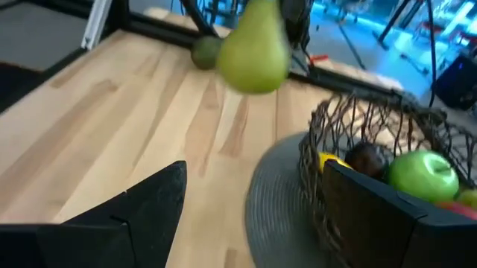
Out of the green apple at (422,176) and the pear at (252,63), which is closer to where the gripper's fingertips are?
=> pear
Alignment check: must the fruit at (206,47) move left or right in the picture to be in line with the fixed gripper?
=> right
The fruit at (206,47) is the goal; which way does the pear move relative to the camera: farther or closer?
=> farther
